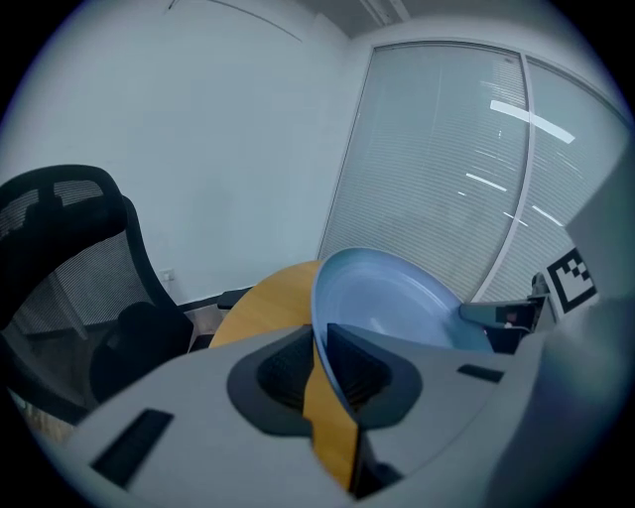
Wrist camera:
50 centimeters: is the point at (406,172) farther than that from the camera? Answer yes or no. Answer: Yes
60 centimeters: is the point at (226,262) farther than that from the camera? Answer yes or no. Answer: Yes
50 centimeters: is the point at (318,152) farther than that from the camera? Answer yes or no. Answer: Yes
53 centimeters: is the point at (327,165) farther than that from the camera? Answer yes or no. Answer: Yes
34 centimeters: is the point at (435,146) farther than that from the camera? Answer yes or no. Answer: Yes
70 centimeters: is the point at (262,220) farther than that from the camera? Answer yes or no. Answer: Yes
